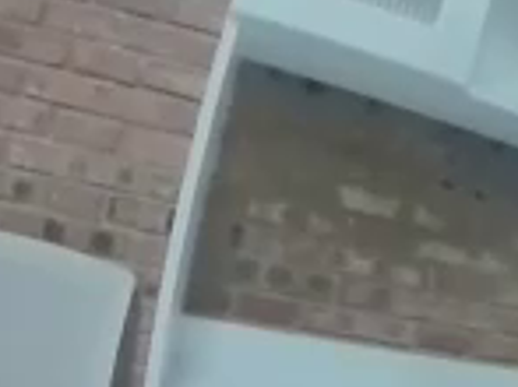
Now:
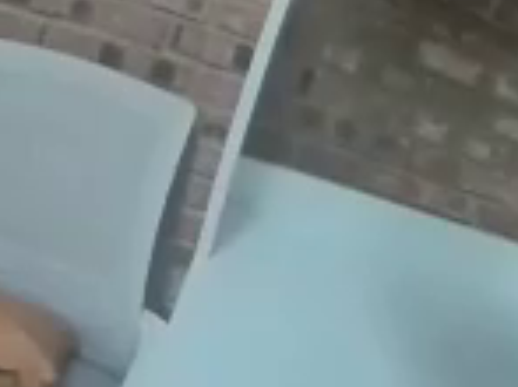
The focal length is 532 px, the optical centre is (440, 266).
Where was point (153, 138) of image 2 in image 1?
[98, 307]
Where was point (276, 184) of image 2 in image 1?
[216, 336]
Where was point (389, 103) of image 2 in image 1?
[317, 246]
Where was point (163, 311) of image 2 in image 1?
out of view
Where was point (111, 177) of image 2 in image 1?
[62, 346]
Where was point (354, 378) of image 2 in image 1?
out of view
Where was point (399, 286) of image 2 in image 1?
out of view
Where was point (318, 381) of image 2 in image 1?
out of view
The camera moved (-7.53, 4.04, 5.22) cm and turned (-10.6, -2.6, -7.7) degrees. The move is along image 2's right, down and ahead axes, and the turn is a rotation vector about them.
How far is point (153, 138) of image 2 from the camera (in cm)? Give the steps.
Same point in image 1: (98, 307)
Lens distortion: too large to triangulate
Depth by eye ~ 70.6 cm
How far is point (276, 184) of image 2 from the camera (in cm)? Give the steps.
Same point in image 1: (216, 336)
Lens distortion: too large to triangulate
Depth by eye ~ 78.1 cm
